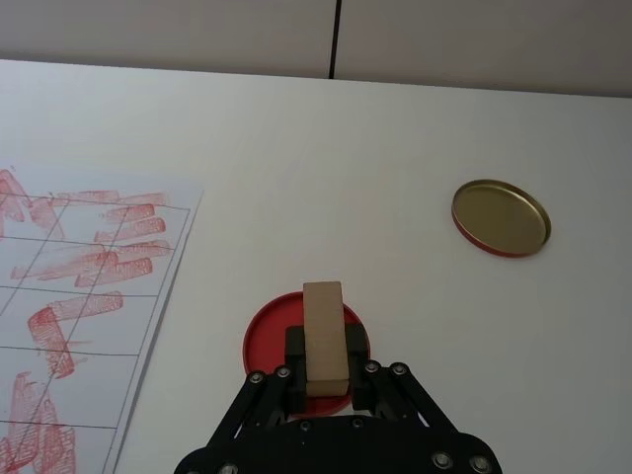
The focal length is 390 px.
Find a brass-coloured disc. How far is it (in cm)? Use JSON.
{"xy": [499, 217], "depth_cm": 26.8}
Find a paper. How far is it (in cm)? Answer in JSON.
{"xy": [93, 241], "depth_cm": 23.1}
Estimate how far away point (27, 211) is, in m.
0.24
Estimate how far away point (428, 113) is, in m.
0.34
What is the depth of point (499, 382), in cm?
20.3
